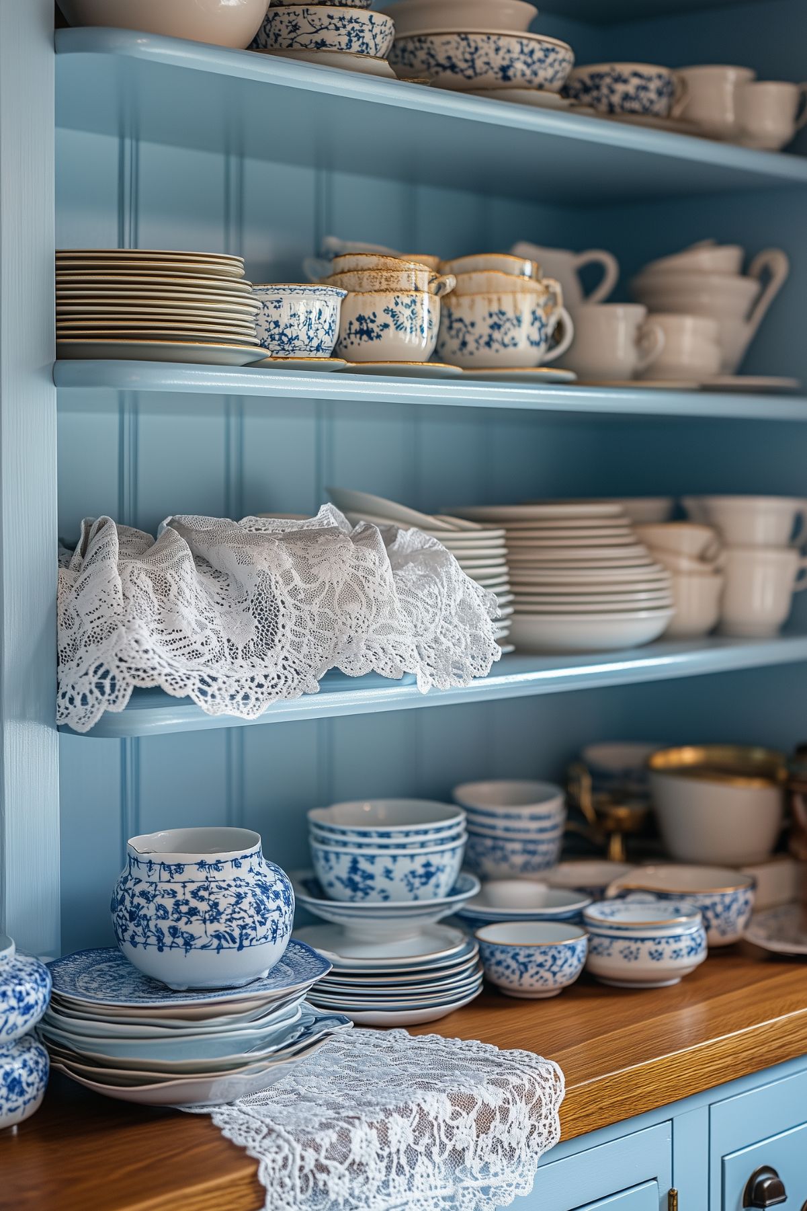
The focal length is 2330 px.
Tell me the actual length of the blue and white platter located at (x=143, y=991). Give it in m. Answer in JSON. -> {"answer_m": 0.2}
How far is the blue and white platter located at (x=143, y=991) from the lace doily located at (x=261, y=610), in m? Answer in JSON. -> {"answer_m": 0.3}
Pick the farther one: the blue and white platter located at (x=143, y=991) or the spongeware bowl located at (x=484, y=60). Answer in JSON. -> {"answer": "spongeware bowl"}
